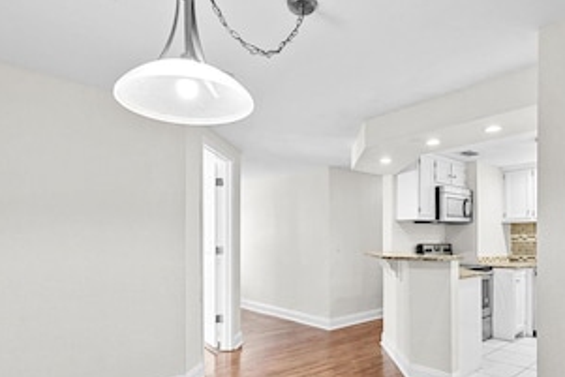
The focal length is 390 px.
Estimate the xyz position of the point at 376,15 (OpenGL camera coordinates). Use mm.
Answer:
(478, 799, -1971)

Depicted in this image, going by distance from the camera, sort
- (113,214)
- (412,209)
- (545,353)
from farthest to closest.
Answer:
(412,209)
(113,214)
(545,353)

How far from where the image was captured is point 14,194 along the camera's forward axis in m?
2.61

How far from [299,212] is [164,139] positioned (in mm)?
3031

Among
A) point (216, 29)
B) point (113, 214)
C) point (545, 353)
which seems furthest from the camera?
point (113, 214)

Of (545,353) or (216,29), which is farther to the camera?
(216,29)

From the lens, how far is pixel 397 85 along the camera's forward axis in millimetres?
2769

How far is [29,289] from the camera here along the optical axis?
8.46ft

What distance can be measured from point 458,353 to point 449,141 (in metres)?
1.75

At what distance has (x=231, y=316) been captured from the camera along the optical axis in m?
4.24

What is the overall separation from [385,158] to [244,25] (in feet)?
7.41

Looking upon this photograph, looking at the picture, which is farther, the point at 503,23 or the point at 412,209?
the point at 412,209

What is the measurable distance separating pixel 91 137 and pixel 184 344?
66.2 inches

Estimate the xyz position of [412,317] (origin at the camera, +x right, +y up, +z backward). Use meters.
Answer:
(1.18, -1.17, -3.22)

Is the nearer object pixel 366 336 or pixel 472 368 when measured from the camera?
pixel 472 368

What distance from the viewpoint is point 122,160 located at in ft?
9.93

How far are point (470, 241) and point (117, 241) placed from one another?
4481mm

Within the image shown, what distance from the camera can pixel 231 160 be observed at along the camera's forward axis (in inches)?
175

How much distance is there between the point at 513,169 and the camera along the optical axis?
549 centimetres

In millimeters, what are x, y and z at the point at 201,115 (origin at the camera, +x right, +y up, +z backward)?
(-278, 250, -1561)

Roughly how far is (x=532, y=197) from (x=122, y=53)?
17.3ft

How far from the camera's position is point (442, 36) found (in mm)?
2108

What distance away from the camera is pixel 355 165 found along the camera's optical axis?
4.32 metres
